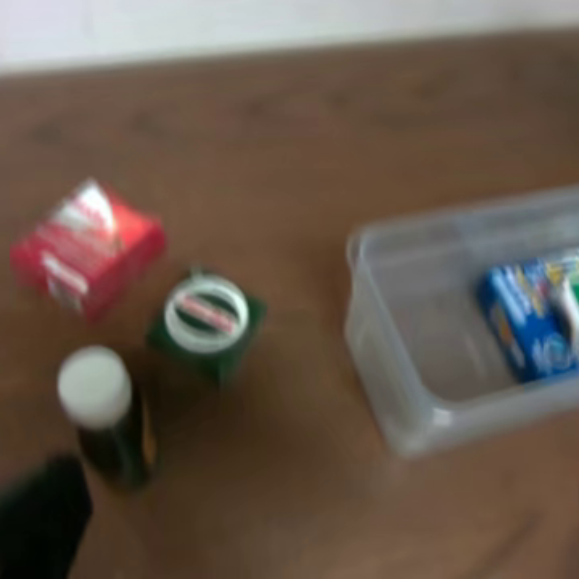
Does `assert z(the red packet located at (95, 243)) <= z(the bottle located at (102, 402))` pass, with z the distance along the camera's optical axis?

no

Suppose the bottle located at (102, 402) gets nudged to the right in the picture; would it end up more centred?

yes

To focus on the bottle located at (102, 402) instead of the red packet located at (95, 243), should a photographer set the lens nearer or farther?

nearer

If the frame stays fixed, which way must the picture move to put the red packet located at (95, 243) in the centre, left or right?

right

